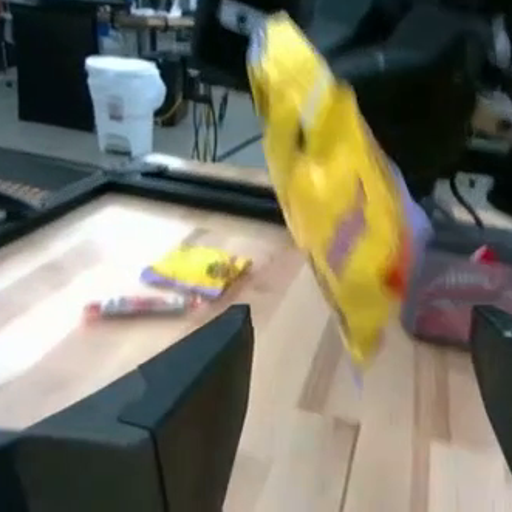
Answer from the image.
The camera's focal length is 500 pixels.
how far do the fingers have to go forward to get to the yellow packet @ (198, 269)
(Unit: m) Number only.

0.311

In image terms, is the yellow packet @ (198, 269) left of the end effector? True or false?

True.

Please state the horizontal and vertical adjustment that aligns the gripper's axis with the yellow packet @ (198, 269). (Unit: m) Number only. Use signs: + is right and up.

-0.118, -0.123

